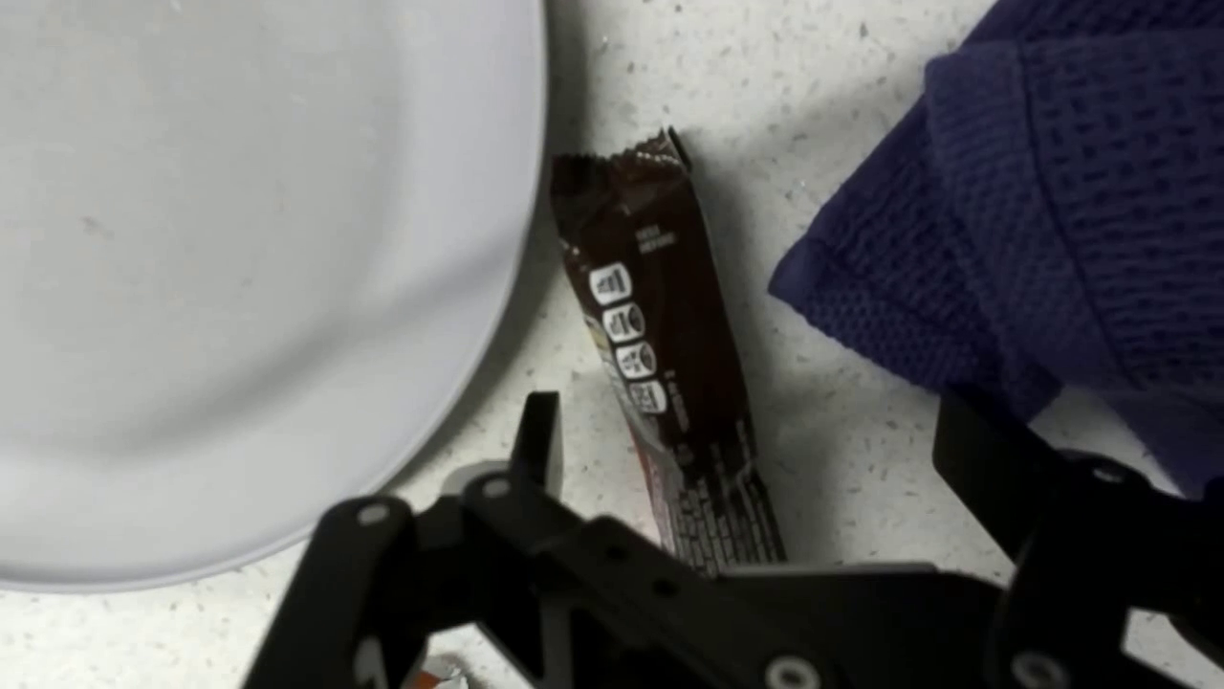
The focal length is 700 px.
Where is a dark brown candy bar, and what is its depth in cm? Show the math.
Position in the image: (631, 223)
Edges: (608, 373), (733, 342)
Size in the image = sqrt((733 - 608)**2 + (373 - 342)**2) = 129 px
Real size ~ 2.8 cm
Distance from the camera = focal length * real size / size in the image = 700 * 2.8 / 129 = 15.2 cm
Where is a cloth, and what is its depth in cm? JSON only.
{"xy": [1005, 261], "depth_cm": 13.2}
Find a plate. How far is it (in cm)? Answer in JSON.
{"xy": [270, 151], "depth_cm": 15.8}
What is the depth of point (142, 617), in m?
0.21
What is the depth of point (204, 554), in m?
0.18
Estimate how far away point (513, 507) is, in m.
0.11
